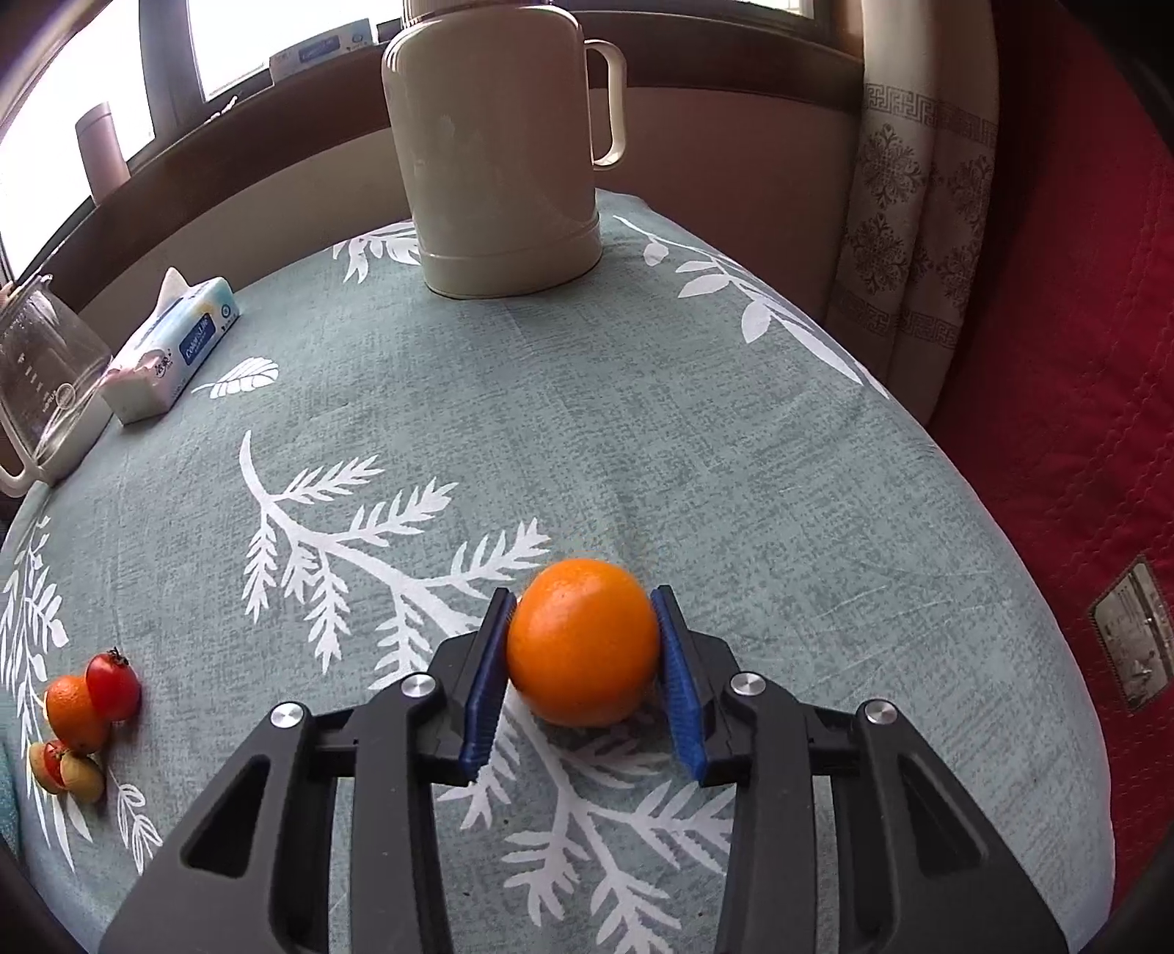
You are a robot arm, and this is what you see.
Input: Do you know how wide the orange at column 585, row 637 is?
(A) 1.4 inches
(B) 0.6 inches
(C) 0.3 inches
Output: (A)
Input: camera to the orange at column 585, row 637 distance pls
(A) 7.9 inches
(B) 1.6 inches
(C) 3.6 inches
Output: (C)
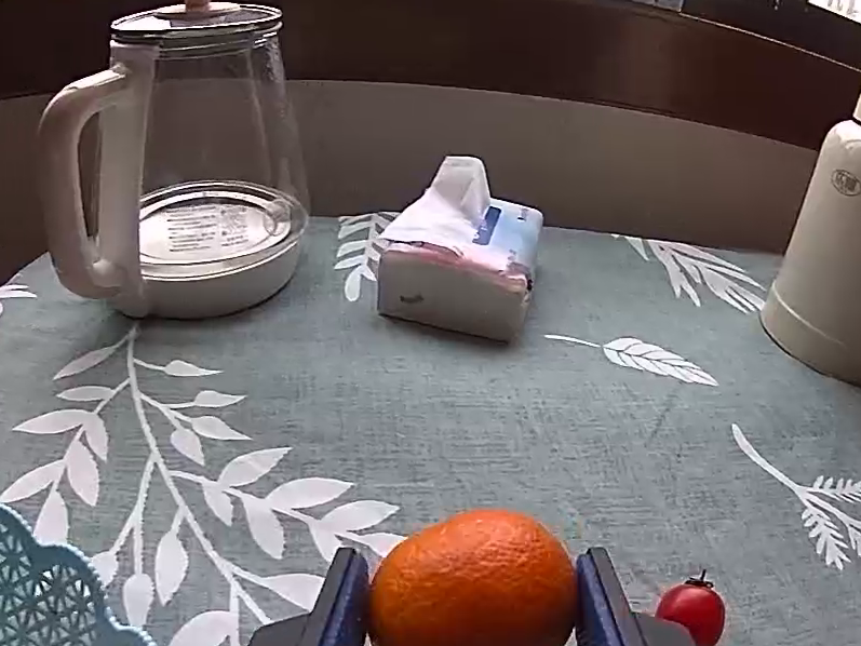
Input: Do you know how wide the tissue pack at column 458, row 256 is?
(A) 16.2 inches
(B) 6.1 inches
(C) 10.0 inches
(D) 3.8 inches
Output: (D)
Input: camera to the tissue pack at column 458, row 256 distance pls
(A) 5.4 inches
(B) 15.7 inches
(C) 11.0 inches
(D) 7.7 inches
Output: (B)
